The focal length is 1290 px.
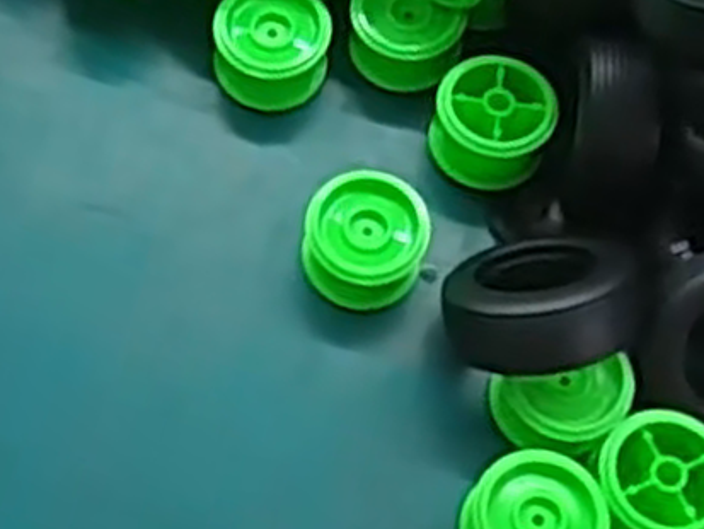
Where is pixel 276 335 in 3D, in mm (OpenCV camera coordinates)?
(-21, 20, 361)

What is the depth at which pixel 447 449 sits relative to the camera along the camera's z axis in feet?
1.168

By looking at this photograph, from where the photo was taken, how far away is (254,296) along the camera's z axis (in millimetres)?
366

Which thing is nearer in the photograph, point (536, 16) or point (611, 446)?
point (611, 446)

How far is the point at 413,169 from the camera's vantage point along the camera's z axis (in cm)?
38.7

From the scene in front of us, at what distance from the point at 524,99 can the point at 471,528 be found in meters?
0.123

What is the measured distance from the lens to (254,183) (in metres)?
0.383

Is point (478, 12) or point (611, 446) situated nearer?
point (611, 446)

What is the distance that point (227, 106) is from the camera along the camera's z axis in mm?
392

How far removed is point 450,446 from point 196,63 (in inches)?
5.55

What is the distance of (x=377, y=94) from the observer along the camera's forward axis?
396 millimetres

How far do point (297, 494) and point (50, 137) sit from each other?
13.0cm

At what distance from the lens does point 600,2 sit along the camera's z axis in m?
0.354

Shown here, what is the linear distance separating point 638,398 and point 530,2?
0.380 feet

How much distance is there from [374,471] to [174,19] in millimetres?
155

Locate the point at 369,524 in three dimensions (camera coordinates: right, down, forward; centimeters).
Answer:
(0.4, 6.9, 34.2)

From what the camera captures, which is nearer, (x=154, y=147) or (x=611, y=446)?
(x=611, y=446)

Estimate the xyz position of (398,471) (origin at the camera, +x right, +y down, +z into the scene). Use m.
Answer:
(0.012, 0.056, 0.350)

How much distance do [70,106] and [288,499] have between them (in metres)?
0.137

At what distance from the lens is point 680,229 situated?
1.190 feet

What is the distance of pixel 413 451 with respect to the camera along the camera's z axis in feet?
1.160
